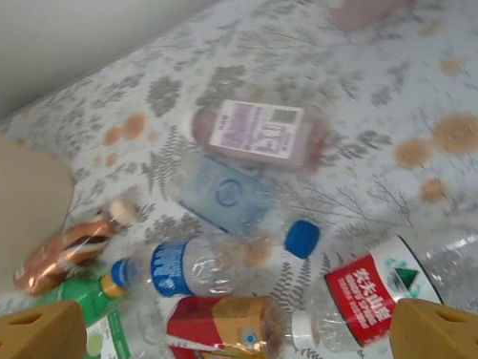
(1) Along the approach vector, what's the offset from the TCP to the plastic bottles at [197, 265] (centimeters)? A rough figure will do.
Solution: Roughly 21 centimeters.
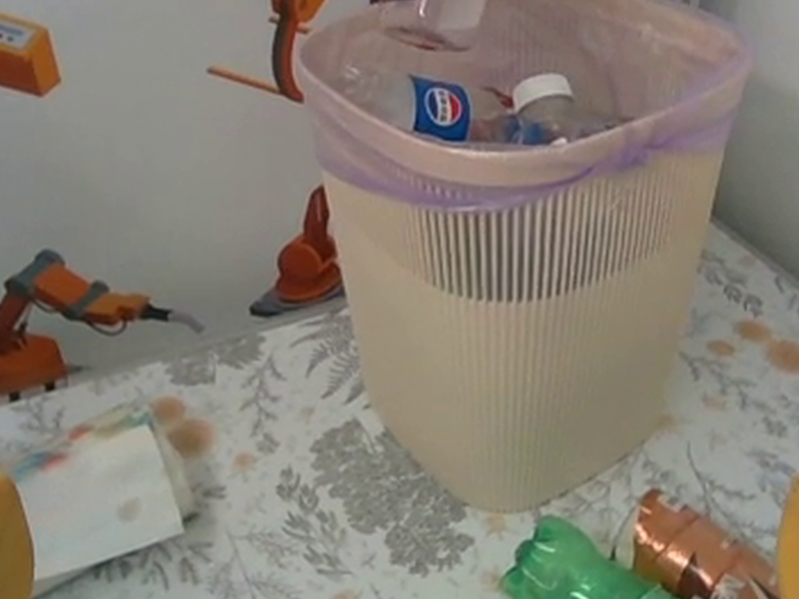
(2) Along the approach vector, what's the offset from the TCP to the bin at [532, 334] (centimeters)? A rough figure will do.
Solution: Roughly 37 centimeters.
